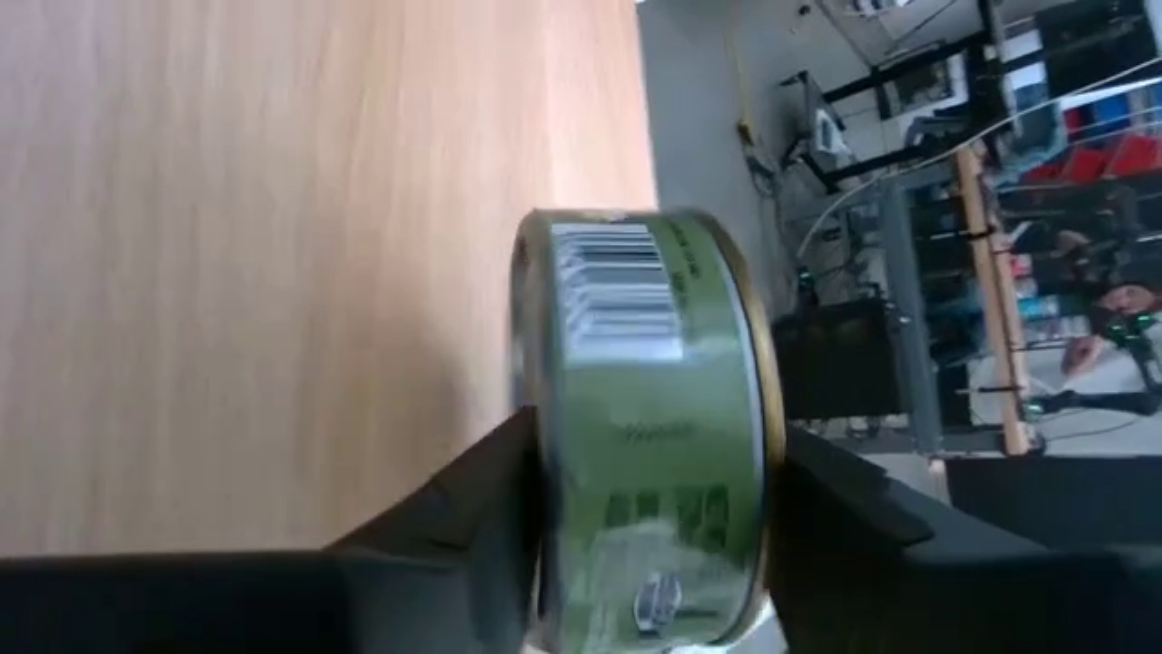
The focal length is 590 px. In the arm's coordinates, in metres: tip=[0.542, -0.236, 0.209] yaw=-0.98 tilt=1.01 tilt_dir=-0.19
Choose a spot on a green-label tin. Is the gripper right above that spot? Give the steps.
Green-label tin: at (645, 427)
Where the gripper would land: (446, 447)
Error right in the picture ≈ -0.024 m (measured in the arm's xy plane; from this camera angle, the point appears right of the landing spot)
Error up in the picture ≈ -0.003 m
Picture right, in the arm's axes = (cos(yaw), sin(yaw)) = (cos(-0.98), sin(-0.98)) = (0.557, -0.830)
Picture up, in the arm's axes = (-sin(yaw), cos(yaw)) = (0.830, 0.557)
Move = error right × picture right + error up × picture up = -0.024 × (0.557, -0.830) + (-0.003) × (0.830, 0.557) = (-0.016, 0.018) m
Goal = tip + move = (0.542, -0.236) + (-0.016, 0.018) = (0.526, -0.218) m
Distance to move = √((-0.016)² + 0.018²) = 0.024 m
Lined up (within 0.02 m)? 0.024 ≥ 0.02, so no
